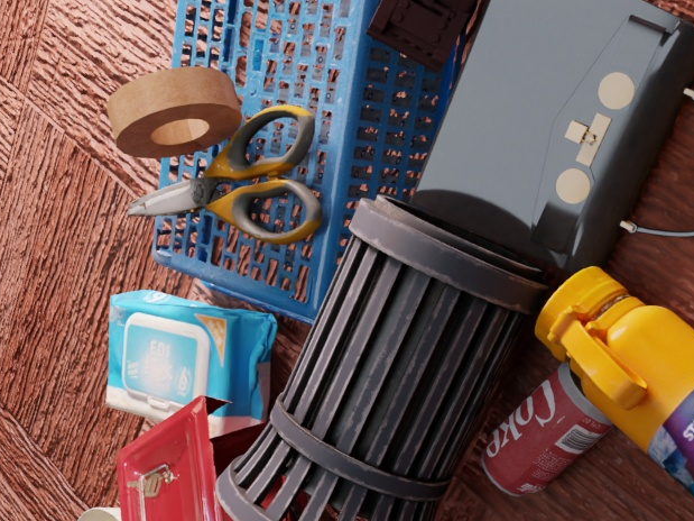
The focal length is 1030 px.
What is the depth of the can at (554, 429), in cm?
70.4
